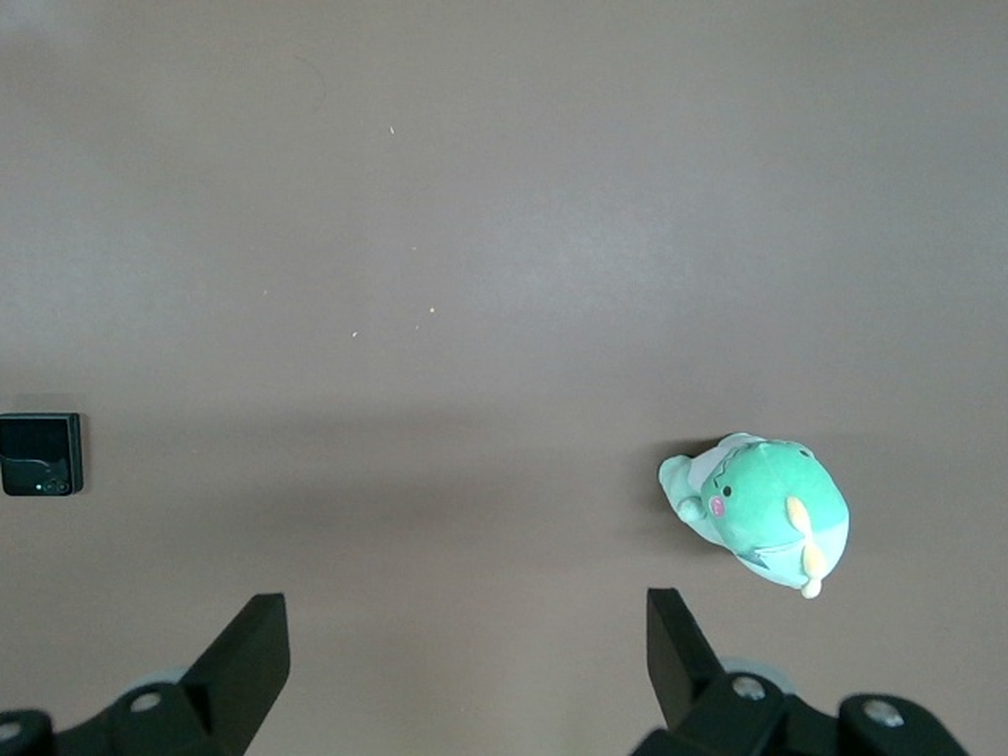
Suppose the green plush toy gets towed away from the black phone. Which side of the green plush toy is at the back, left or right?
Left
The black phone would fall on which page of a book spread, left or right, if the image is printed mirrored?
Right
